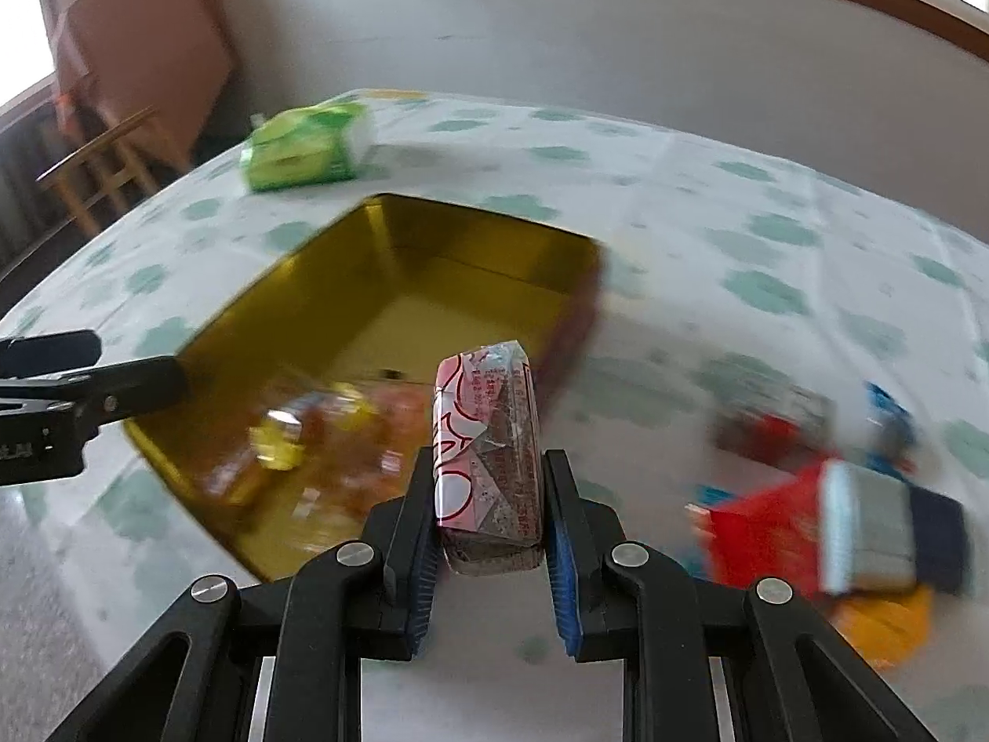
Prompt: Looking at the picture, what's the actual width of the pink-and-white snack pack seen at (x=488, y=457)?
Response: Close to 2.3 centimetres.

Prompt: From the camera's point of view, which is nearer: the pink-and-white snack pack seen at (x=488, y=457) or the green tissue pack seen at (x=303, y=147)?
Response: Going with the pink-and-white snack pack.

Prompt: Kindly provide the distance between the pink-and-white snack pack seen at (x=488, y=457) and the gold-lined open tin seen at (x=488, y=226).
Response: Best guess: 22.5 centimetres.

Prompt: Can you tell how far the gold-lined open tin is from the camera?
Response: Somewhere near 30.5 centimetres.

